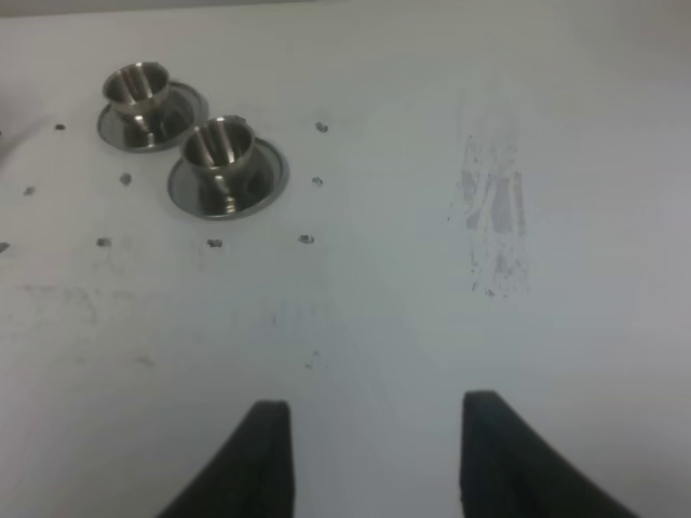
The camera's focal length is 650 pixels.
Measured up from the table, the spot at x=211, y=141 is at 0.032 metres.
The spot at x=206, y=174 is 0.037 metres above the table.
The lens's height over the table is 0.360 metres.
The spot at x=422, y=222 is 0.000 metres above the table.
